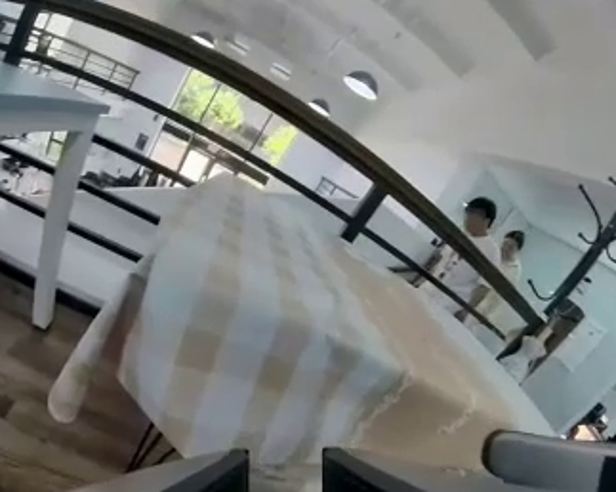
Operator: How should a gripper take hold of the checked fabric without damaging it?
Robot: Pinch a loose fold or edge gently and lift slowly so the fabric doesn't snag or tear.
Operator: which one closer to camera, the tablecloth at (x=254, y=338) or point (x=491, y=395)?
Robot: the tablecloth at (x=254, y=338)
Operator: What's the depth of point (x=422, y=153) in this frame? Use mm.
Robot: 4232 millimetres
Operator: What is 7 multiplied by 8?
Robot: 7 multiplied by 8 is 56.
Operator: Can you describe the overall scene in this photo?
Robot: The photo shows a tilted view of a bright indoor space with a dark railing, hanging lamps and tall windows with greenery outside. A checked cloth in beige and white is draped in the foreground, above a wooden floor. Two people in light clothing are on the right, beyond the railing.
